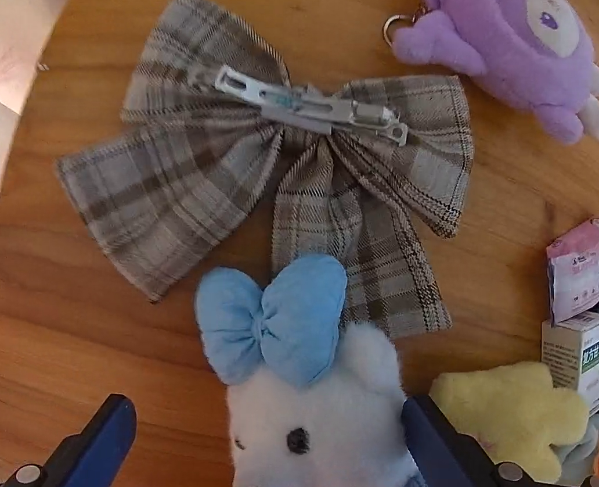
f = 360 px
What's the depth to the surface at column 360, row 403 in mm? Around 106 millimetres
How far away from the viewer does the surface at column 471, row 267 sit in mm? Around 165 millimetres
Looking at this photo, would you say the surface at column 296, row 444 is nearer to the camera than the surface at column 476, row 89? Yes
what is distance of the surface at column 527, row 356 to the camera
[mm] Around 155 millimetres
